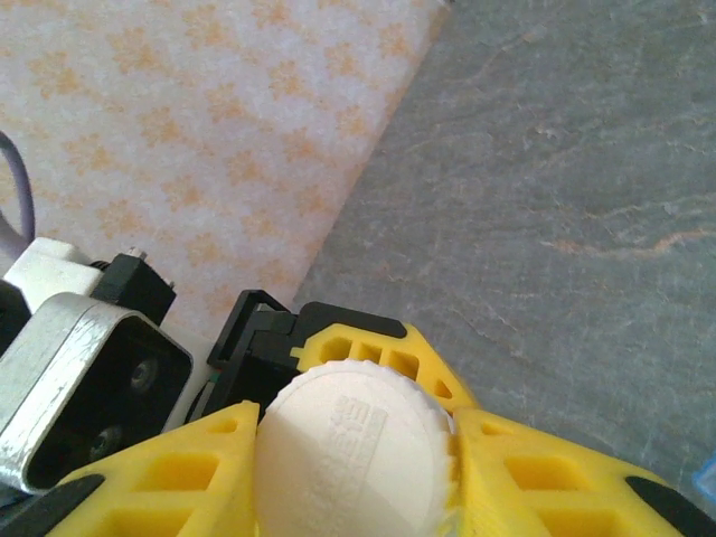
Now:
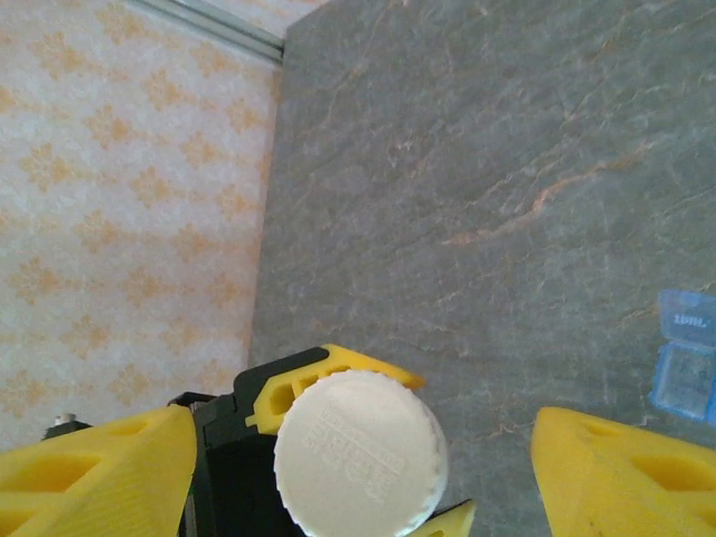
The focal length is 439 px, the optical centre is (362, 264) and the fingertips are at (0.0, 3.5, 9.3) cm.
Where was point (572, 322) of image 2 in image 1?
[642, 372]
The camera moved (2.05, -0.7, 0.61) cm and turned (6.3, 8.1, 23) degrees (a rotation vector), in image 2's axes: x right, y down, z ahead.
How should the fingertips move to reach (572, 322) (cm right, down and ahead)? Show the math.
In image 1: (642, 372)
Lens distortion: small, but the shift is too small to rely on once the turn is undone
Depth ~ 31.4 cm
Right of the camera = (x - centre x) * depth / focal length = (572 - 362) * 31.4 / 439 = 15.0 cm
Down from the camera = (y - centre y) * depth / focal length = (322 - 264) * 31.4 / 439 = 4.1 cm
Offset = (right, down, depth) - fingertips = (15.0, 4.1, 31.4) - (0.0, 3.5, 9.3) = (15.0, 0.6, 22.1) cm
Between the fingers? no
